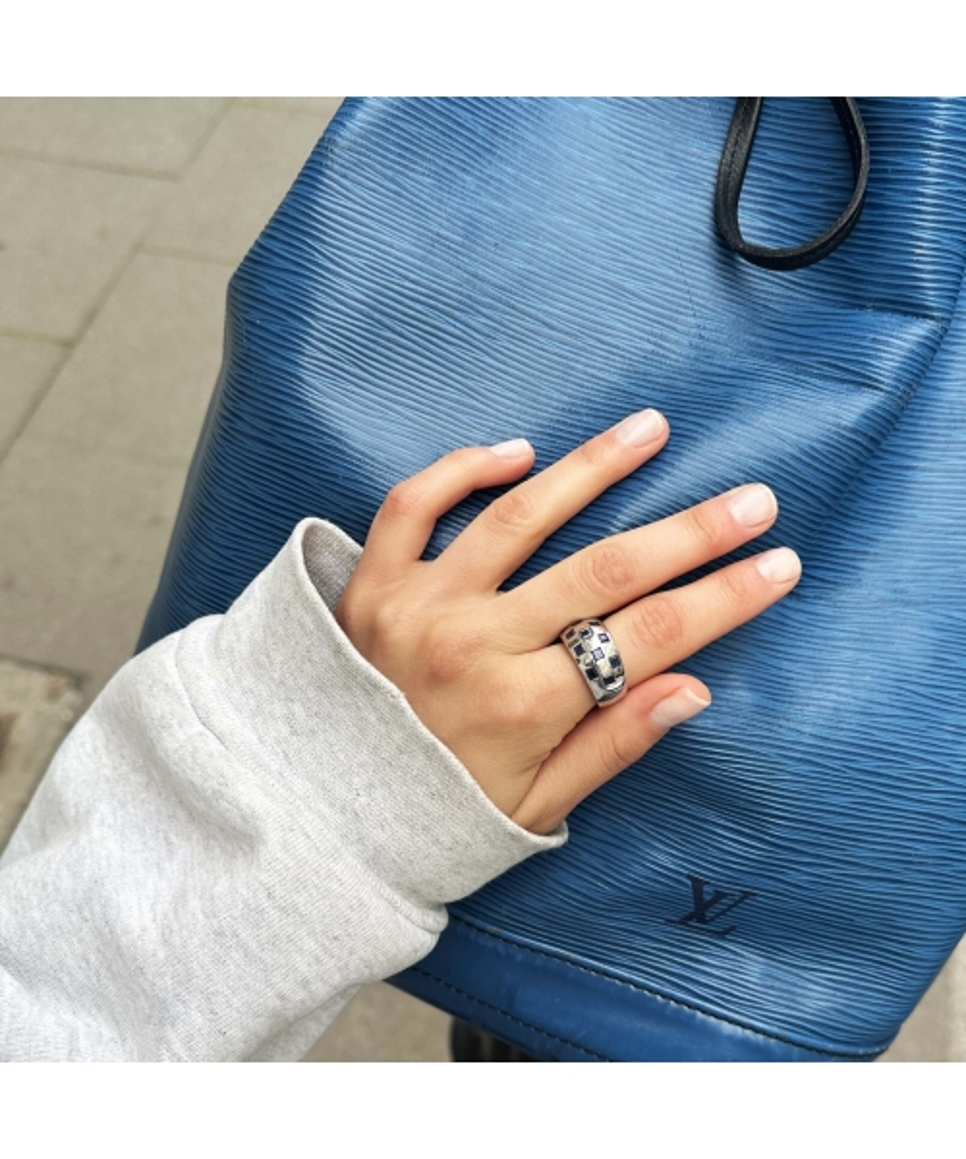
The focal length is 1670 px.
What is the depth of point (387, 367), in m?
0.466
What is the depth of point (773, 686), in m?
0.435
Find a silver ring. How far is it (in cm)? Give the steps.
Pixel: (596, 659)
Endpoints: (578, 621), (615, 700)
Size in the image = √((615 - 578)² + (700 - 621)²) = 87 px
True size ≈ 2.3 cm
Distance from the camera = focal length · true size / size in the image = 1670 · 2.3 / 87 = 44.1 cm
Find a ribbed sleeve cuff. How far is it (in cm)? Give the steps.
Pixel: (350, 729)
Endpoints: (246, 590), (470, 891)
Size in the image = √((470 - 246)² + (891 - 590)²) = 375 px
True size ≈ 10.1 cm
Distance from the camera = focal length · true size / size in the image = 1670 · 10.1 / 375 = 45.0 cm
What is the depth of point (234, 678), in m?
0.459
